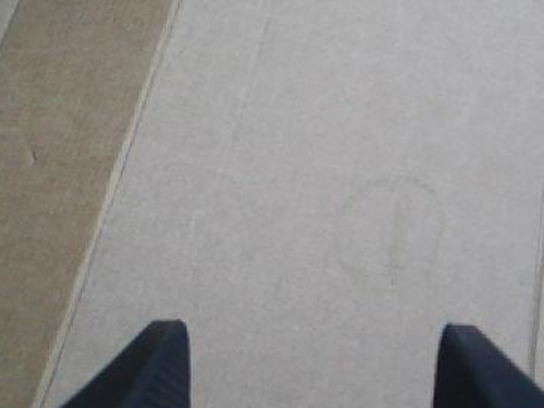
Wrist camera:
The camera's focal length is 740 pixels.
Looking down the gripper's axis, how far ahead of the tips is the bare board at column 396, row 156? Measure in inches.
8 in
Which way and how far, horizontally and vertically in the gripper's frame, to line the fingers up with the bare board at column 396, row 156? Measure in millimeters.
right by 40 mm, then down by 35 mm
